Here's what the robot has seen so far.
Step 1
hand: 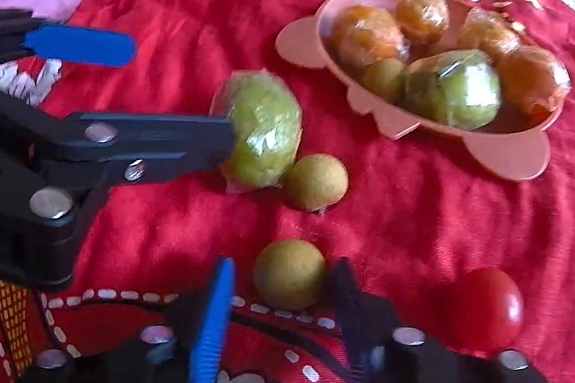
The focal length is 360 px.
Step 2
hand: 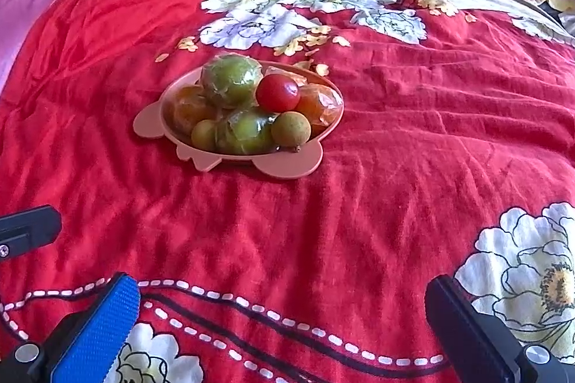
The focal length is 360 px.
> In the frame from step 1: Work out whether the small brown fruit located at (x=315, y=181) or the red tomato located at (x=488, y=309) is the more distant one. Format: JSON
{"answer": "small brown fruit"}
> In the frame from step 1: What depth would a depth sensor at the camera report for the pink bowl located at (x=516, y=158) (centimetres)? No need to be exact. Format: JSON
{"answer_cm": 13}
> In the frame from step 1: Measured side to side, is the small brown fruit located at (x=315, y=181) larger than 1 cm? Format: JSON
{"answer": true}
